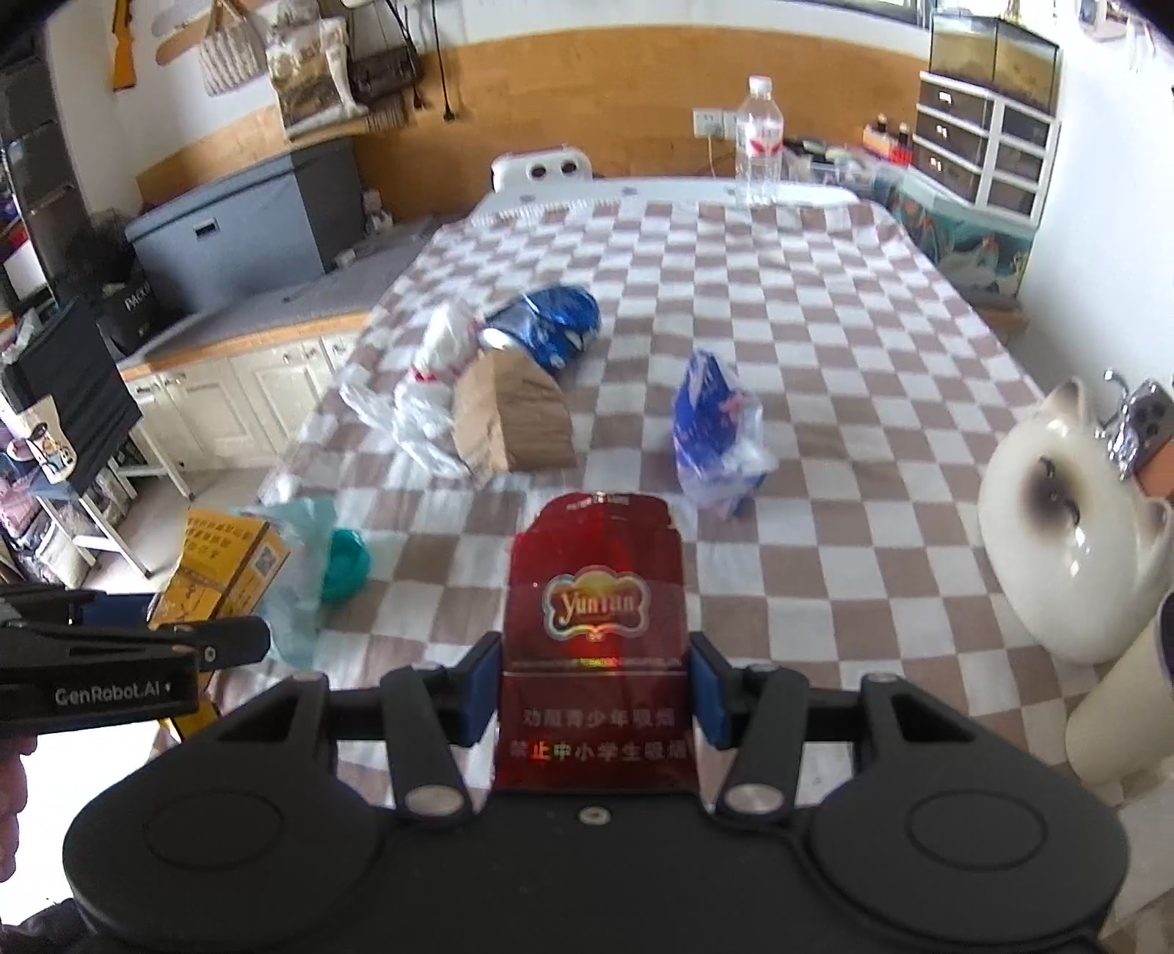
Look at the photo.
- Could you tell me whether the brown paper bag at x=511, y=419 would fit into a gap 3.7 centimeters wide?
- No.
- Please report the distance between the lens and the blue snack wrapper at x=723, y=459. (Unit: cm)
- Judging by eye, the blue snack wrapper at x=723, y=459 is 29.7 centimeters from the camera.
